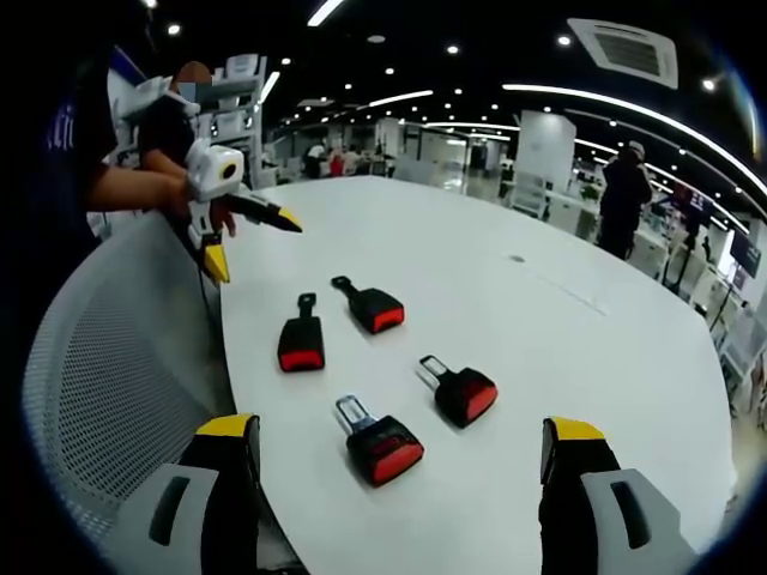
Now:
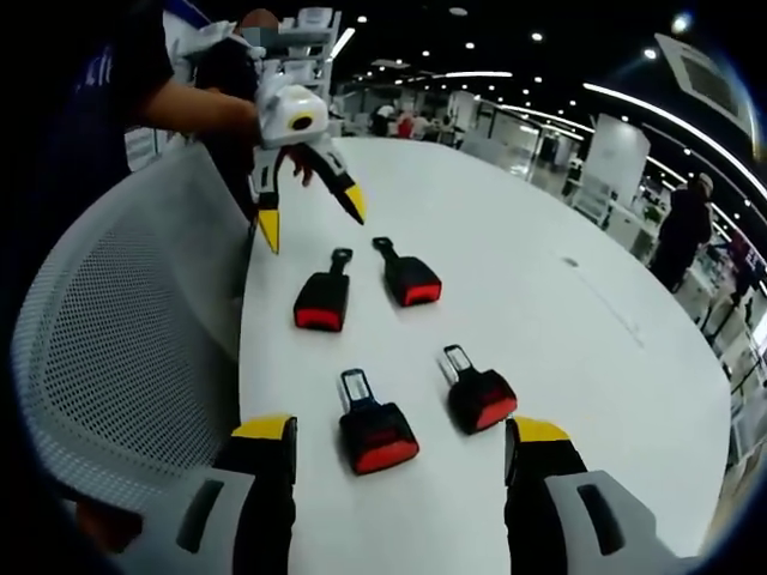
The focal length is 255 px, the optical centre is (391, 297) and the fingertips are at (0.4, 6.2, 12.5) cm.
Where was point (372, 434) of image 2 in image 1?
[378, 447]
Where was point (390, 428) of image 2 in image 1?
[392, 437]
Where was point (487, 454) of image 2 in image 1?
[483, 441]
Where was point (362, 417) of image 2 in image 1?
[364, 435]
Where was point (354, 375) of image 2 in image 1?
[347, 401]
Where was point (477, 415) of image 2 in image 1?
[465, 409]
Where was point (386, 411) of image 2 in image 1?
[384, 424]
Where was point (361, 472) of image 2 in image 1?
[378, 483]
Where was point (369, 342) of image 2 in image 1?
[351, 370]
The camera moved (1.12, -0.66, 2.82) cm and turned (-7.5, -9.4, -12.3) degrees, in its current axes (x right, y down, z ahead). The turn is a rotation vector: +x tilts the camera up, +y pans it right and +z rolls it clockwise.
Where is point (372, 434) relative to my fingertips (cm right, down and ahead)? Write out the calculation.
In image 1: (378, 447)
Lens distortion: too large to triangulate
Depth by eye ≈ 16.1 cm
Right of the camera ≈ -1.3 cm
Down from the camera ≈ 9.7 cm
Offset = (right, down, depth) − fingertips = (-1.3, 9.7, 16.1) − (0.4, 6.2, 12.5) = (-1.7, 3.5, 3.6) cm
Is that point where the fingertips would close? no
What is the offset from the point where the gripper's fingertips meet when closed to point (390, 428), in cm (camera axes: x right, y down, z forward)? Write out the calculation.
In image 1: (392, 437)
Lens distortion: too large to triangulate
Depth by eye ≈ 16.7 cm
Right of the camera ≈ -0.1 cm
Down from the camera ≈ 9.4 cm
Offset = (right, down, depth) − fingertips = (-0.1, 9.4, 16.7) − (0.4, 6.2, 12.5) = (-0.5, 3.2, 4.2) cm
Is that point where the fingertips would close? no
